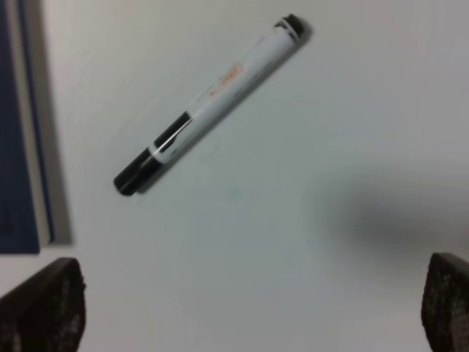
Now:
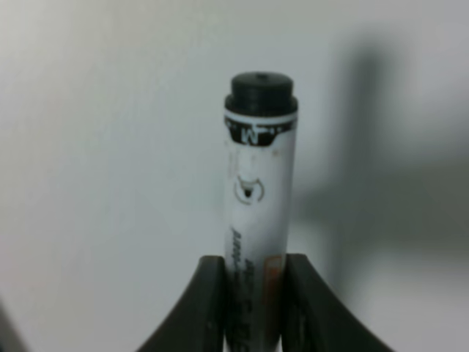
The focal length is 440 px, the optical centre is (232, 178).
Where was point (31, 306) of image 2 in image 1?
[83, 155]
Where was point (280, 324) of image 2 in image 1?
on the gripper
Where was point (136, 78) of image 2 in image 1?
[191, 11]
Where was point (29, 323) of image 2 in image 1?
[77, 169]
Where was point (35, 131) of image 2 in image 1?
[122, 32]
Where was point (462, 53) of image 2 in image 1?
[376, 31]
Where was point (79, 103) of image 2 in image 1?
[154, 20]
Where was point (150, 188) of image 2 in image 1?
[183, 83]
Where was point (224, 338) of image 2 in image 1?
moved
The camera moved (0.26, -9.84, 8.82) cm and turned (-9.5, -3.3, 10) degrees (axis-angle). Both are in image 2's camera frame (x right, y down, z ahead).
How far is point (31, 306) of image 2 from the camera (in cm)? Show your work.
Match in image 1: (83, 155)
Lens distortion: small
With the camera's turn undone = (83, 155) rotated by (9.5, 3.3, -10) degrees = (100, 106)
Parallax in y = 106 - 306 = -200 px
Pixels from centre = 106 - 178 = -72 px
Depth = (focal length · move down - pixels from centre · move ahead) / parallax = (440 · (-9.84) - (-72) · 8.82) / (-200) = (-4329.6 - (-635.04)) / (-200) = -3694.56 / (-200) = 18.5 cm
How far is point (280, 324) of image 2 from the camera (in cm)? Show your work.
Match in image 1: it moves with the camera, so can't triangulate
Estimated depth ≈ 11.3 cm
